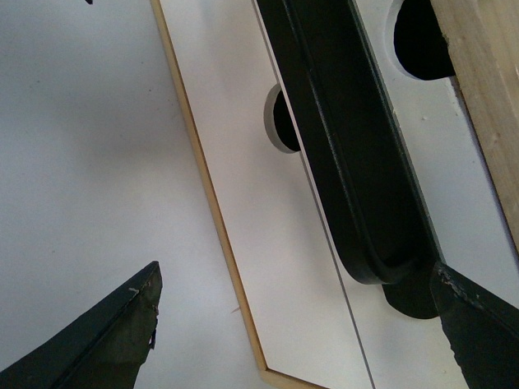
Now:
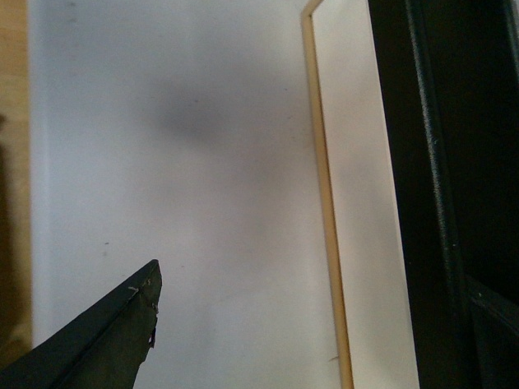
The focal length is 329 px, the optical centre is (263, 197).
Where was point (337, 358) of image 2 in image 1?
[239, 309]
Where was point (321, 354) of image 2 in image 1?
[222, 308]
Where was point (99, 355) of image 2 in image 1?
on the gripper
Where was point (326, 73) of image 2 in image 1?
[176, 40]
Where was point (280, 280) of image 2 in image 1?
[167, 246]
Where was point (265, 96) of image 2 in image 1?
[118, 69]
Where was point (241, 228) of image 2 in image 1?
[114, 202]
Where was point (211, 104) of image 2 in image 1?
[57, 81]
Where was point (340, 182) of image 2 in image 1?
[208, 142]
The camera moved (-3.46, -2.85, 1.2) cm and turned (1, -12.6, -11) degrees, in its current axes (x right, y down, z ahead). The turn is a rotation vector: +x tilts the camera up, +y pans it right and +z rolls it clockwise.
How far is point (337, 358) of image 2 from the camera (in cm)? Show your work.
Match in image 1: (239, 309)
Lens distortion: small
With the camera's turn undone = (239, 309) rotated by (-1, 12.6, 11) degrees = (290, 316)
Disparity in x = 290 - 337 = -47 px
Pixels from centre = 290 - 263 = 27 px
Depth = (focal length × move right - pixels from centre × move ahead) / disparity = (329 × (-3.46) - 27 × 1.2) / (-47) = (-1138.34 - 32.4) / (-47) = -1170.74 / (-47) = 24.9 cm
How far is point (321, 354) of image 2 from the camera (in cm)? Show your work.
Match in image 1: (222, 308)
Lens distortion: small
With the camera's turn undone = (222, 308) rotated by (-1, 12.6, 11) degrees = (273, 310)
Disparity in x = 273 - 321 = -48 px
Pixels from centre = 273 - 263 = 10 px
Depth = (focal length × move right - pixels from centre × move ahead) / disparity = (329 × (-3.46) - 10 × 1.2) / (-48) = (-1138.34 - 12) / (-48) = -1150.34 / (-48) = 24.0 cm
